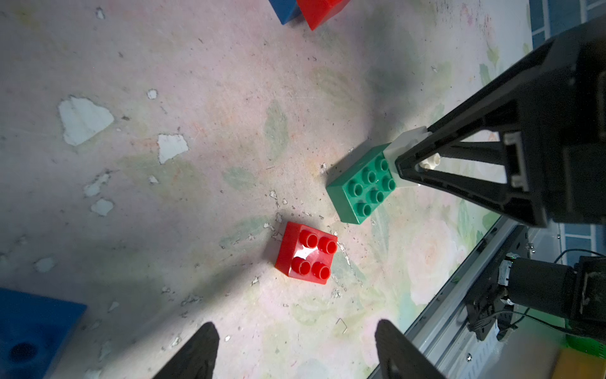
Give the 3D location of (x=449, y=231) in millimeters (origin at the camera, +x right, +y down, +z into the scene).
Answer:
(183, 33, 252)

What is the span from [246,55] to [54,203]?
0.382ft

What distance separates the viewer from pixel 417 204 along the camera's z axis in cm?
21.7

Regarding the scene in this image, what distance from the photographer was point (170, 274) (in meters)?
0.113

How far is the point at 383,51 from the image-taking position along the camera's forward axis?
183 mm

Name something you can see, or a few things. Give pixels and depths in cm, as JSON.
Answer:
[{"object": "loose red brick", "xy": [306, 252], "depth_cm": 13.1}]

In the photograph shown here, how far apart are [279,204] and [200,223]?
0.049 m

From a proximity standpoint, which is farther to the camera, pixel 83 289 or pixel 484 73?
pixel 484 73

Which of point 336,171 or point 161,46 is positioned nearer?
point 161,46

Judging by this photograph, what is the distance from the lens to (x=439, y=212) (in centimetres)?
23.8

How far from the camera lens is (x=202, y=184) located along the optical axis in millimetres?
119

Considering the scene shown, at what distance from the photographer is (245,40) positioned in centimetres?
12.6

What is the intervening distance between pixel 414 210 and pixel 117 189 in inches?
9.26

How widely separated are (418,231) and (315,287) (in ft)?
0.431

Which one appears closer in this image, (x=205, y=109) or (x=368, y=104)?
(x=205, y=109)

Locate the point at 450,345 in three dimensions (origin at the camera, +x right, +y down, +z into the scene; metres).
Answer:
(0.191, 0.165, 0.262)

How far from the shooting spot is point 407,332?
223 millimetres

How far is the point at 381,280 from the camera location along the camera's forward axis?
0.638 ft
